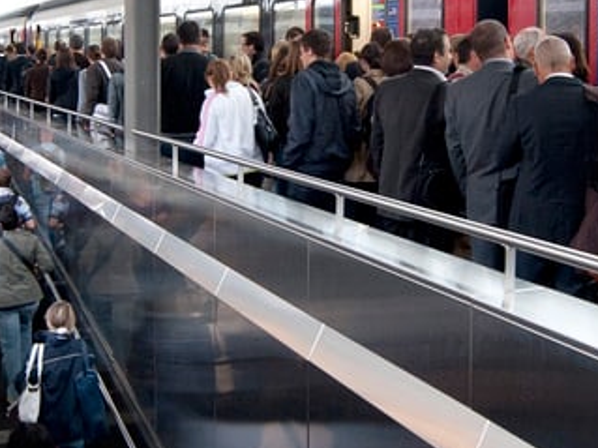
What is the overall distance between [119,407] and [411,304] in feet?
19.2

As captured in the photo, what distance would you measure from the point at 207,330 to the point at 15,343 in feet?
11.9

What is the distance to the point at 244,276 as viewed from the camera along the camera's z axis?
242 inches

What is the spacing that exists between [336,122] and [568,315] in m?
4.24

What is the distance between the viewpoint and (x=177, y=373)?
759cm

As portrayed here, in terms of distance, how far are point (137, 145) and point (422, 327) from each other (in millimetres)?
6225

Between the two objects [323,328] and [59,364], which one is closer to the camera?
[323,328]

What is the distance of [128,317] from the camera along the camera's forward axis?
30.2 ft

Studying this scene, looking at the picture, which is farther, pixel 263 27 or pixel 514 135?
pixel 263 27

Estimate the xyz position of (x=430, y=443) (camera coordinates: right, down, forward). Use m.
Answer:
(0.43, 0.72, 3.86)

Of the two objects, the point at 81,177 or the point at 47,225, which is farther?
the point at 47,225

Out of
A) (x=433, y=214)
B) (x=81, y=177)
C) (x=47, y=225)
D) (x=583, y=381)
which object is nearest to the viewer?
(x=583, y=381)

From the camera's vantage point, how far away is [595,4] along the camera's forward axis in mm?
9652

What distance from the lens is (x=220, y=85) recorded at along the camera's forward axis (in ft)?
26.9

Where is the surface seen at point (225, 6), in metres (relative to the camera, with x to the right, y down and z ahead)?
(-1.05, -3.12, 16.94)

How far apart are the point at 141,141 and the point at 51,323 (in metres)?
2.60

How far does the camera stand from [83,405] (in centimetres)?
779

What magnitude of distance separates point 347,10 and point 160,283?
6463 mm

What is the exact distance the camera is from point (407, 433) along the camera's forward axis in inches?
159

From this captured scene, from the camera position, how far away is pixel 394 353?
13.9 feet

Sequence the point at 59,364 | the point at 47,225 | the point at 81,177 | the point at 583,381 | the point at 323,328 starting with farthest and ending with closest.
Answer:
the point at 47,225
the point at 81,177
the point at 59,364
the point at 323,328
the point at 583,381

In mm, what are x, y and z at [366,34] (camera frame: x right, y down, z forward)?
(760, -2138, 13365)

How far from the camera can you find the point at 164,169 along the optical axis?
803 centimetres
